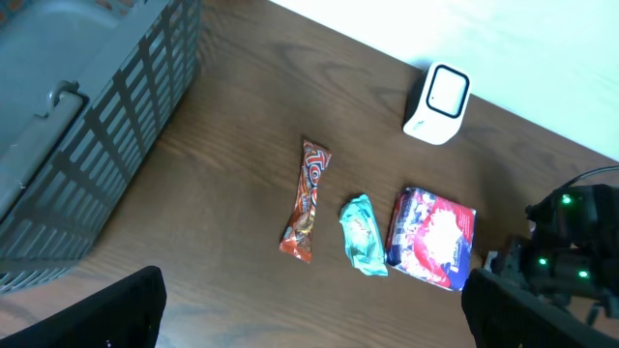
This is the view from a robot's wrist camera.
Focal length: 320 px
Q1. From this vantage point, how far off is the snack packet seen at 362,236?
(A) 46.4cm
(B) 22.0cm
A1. (A)

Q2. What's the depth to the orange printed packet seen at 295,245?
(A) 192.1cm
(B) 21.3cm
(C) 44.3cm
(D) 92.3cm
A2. (C)

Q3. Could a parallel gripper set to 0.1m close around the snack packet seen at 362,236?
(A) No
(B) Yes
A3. (B)

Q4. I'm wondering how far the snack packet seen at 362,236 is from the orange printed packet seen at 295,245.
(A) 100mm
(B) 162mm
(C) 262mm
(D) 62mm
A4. (A)

